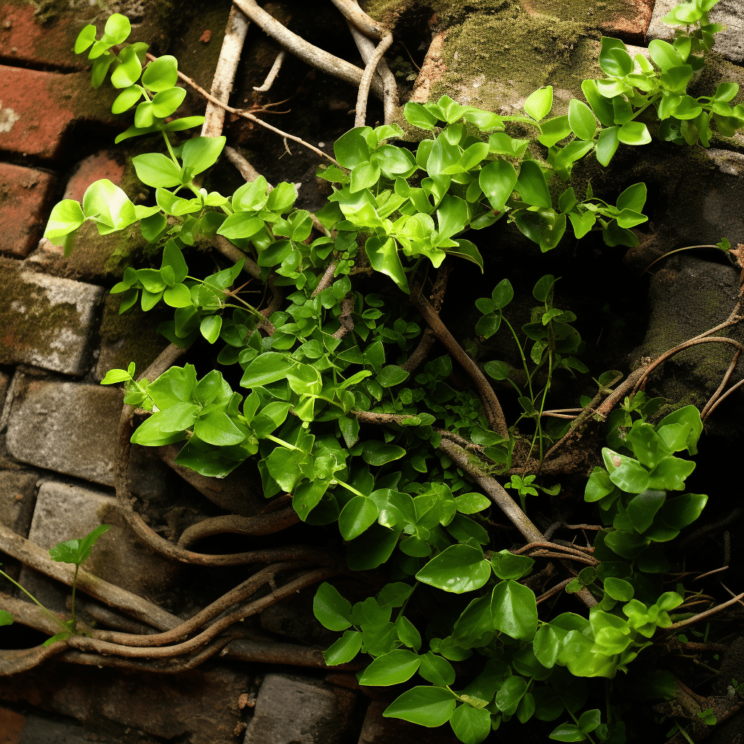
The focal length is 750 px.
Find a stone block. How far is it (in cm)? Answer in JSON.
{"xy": [508, 59], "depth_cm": 71.3}
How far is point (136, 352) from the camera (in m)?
0.76
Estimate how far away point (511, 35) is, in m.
0.72
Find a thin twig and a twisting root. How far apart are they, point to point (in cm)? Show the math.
Thin twig: pixel (248, 115), depth ≈ 76.1 cm
Twisting root: pixel (205, 633), depth ≈ 69.1 cm
Gap across the image ≈ 50.2 cm
Depth gap = 76.1 − 69.1 = 7.0 cm
Straight-line distance = √(gap across the image² + depth gap²) = √(50.2² + 7.0²) = 50.7 cm
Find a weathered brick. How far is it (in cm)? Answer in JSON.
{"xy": [109, 549], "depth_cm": 75.5}
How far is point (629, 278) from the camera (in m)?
0.71
